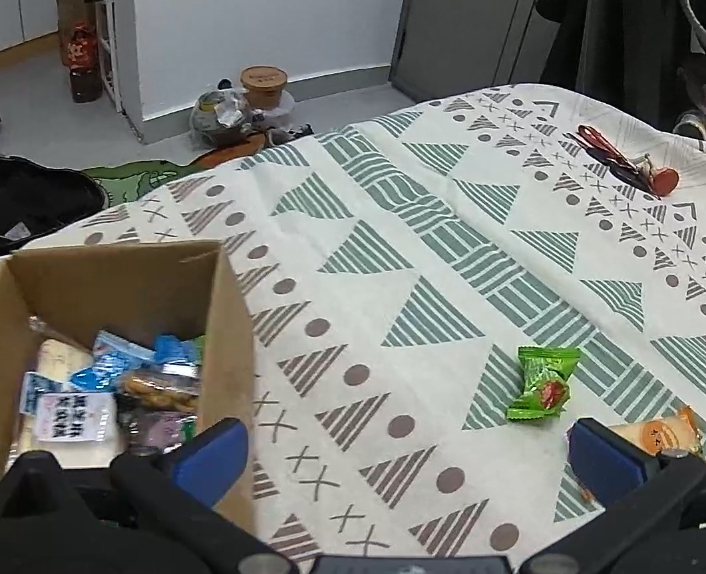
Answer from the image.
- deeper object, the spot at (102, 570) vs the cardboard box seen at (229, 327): The cardboard box seen at (229, 327)
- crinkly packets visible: True
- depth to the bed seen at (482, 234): 44.4 cm
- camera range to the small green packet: 30.1 cm
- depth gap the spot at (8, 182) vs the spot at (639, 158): 24.2 cm
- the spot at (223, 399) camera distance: 22.5 cm
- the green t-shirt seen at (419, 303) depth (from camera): No green t-shirt visible
